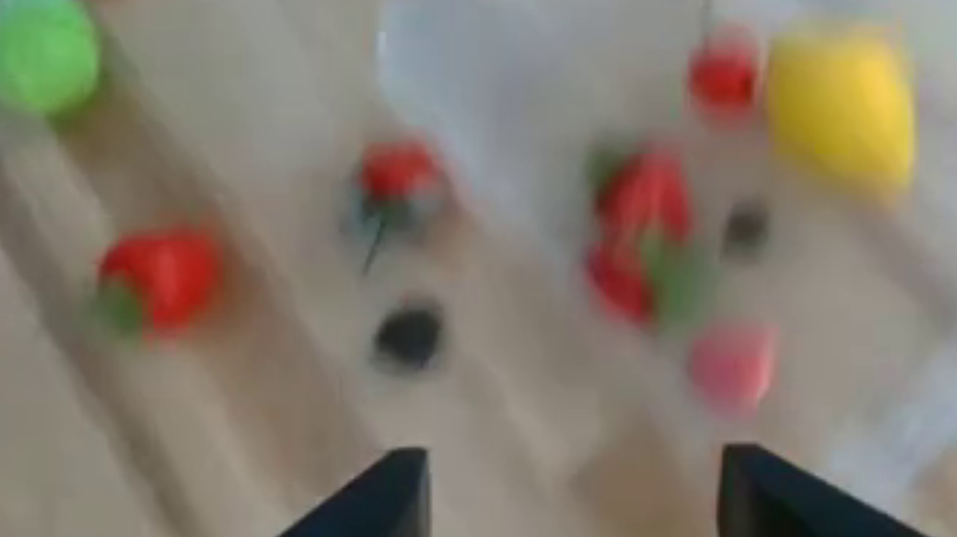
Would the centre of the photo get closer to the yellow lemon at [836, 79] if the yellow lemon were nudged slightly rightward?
no
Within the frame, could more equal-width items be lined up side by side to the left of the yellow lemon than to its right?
yes
